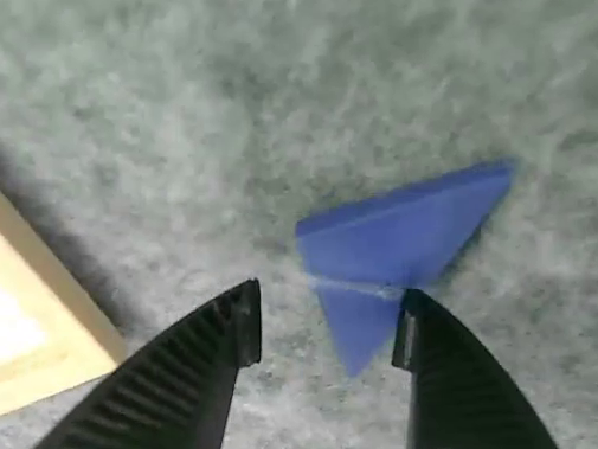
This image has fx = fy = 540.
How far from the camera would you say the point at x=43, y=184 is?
About 115 mm.
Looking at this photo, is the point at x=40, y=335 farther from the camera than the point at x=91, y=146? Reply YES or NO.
YES.
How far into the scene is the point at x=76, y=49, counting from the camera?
About 99 mm.
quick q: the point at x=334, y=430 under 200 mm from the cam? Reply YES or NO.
YES.
